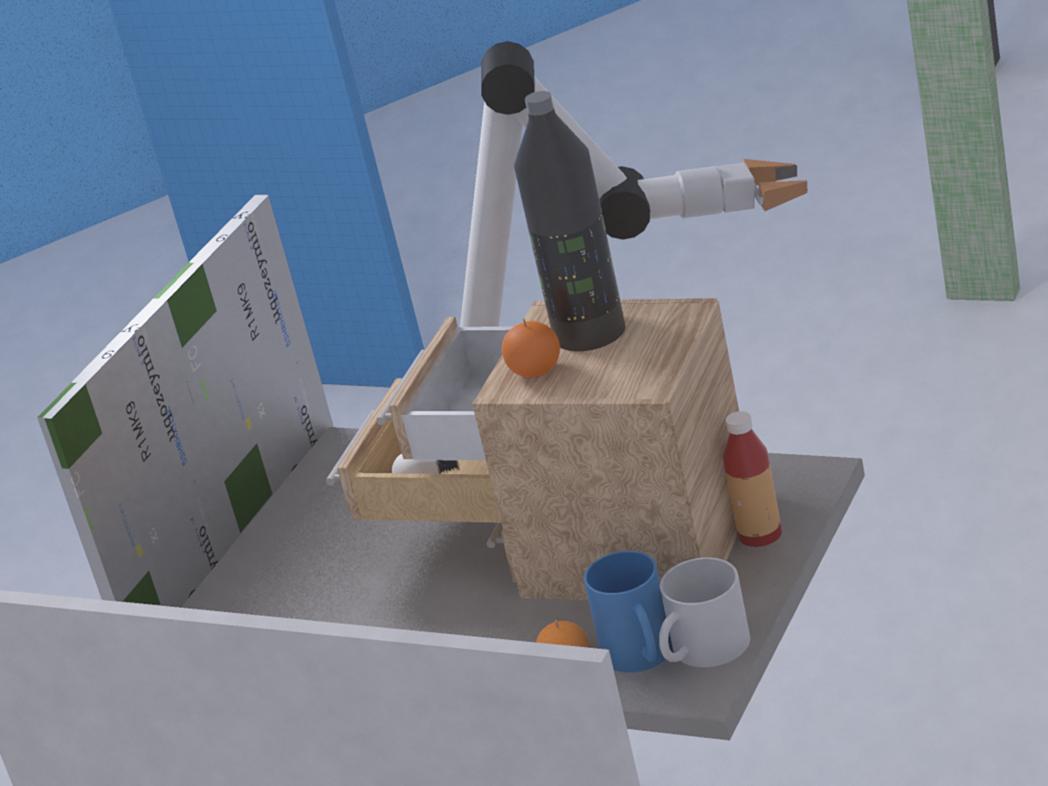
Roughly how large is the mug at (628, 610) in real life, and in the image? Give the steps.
True size: about 13.8 cm
Endpoints: (615, 552), (641, 669)
Size in pixels = sqrt((641 - 615)^2 + (669 - 552)^2) = 120 px
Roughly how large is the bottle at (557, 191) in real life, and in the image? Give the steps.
True size: about 31.8 cm
Endpoints: (537, 92), (591, 349)
Size in pixels = sqrt((591 - 537)^2 + (349 - 92)^2) = 263 px
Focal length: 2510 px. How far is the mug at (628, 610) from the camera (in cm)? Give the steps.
Depth = focal length * true size / size in pixels = 2510 * 13.8 / 120 = 288.6 cm
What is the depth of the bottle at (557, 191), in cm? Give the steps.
Depth = focal length * true size / size in pixels = 2510 * 31.8 / 263 = 303.5 cm
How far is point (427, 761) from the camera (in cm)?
259.6
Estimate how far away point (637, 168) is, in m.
5.615
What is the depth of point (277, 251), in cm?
333.8
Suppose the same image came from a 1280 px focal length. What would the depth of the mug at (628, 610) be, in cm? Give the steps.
Depth = focal length * true size / size in pixels = 1280 * 13.8 / 120 = 147.2 cm
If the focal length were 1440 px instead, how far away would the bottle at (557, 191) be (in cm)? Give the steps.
Depth = focal length * true size / size in pixels = 1440 * 31.8 / 263 = 174.1 cm
